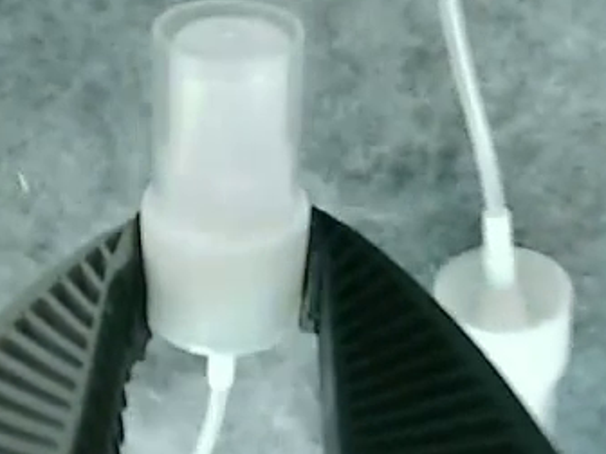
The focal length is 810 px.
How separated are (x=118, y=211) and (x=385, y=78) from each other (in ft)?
0.18

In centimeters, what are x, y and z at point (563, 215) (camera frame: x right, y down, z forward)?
(4.7, -0.2, 15.0)

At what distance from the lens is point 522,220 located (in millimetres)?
151

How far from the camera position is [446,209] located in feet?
0.49

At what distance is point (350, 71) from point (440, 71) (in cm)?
1.5

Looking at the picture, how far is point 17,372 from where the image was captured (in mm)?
97

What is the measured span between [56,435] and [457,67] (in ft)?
0.28

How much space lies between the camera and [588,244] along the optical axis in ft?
0.51

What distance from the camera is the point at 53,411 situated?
92 mm

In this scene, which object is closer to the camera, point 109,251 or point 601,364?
point 109,251

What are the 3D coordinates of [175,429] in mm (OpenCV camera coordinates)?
(-27, 43, 177)

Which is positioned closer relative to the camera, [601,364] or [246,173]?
[246,173]

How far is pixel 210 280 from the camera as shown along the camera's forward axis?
0.382 feet

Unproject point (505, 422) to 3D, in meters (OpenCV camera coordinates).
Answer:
(0.022, 0.021, 0.093)

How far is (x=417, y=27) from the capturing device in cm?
13.0

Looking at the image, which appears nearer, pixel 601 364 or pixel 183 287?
pixel 183 287

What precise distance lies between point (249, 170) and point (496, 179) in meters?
0.05

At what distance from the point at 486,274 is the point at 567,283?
0.58 inches

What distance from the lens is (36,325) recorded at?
0.341 feet

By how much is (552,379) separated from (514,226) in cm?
3.0

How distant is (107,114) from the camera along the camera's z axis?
0.448 feet
